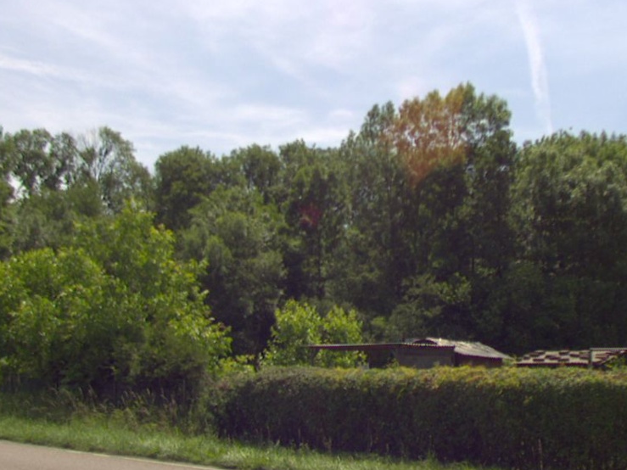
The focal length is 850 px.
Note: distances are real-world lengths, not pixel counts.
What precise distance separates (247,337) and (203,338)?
1306 inches

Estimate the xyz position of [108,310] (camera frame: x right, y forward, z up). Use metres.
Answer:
(-4.97, 20.20, -1.75)

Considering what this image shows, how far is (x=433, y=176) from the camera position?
179 ft

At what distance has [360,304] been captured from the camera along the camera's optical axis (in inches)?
2013

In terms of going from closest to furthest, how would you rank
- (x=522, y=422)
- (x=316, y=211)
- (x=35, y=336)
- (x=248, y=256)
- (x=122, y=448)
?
(x=522, y=422) → (x=122, y=448) → (x=35, y=336) → (x=248, y=256) → (x=316, y=211)

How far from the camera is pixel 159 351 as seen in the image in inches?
714

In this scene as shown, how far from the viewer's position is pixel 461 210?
53995mm

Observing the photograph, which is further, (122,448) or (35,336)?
(35,336)

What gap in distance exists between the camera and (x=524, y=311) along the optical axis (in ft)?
155

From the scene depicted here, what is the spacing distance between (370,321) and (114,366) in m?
30.9

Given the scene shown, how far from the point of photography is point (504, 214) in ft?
176

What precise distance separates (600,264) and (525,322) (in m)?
14.4

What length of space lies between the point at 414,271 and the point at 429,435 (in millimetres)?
45720

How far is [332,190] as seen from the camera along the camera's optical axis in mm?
64330

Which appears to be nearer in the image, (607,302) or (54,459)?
(54,459)

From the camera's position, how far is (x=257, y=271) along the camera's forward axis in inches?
2185

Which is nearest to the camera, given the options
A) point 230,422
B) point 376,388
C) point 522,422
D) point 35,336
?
point 522,422

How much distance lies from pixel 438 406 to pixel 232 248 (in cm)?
4210

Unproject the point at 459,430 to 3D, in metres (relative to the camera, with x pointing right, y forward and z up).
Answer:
(2.26, 12.96, -2.95)

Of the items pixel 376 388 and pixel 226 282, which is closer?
pixel 376 388

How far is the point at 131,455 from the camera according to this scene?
42.7 feet

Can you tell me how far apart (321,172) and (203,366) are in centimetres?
4633

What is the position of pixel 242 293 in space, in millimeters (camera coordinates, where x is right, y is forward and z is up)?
(-4595, 54366, -3661)
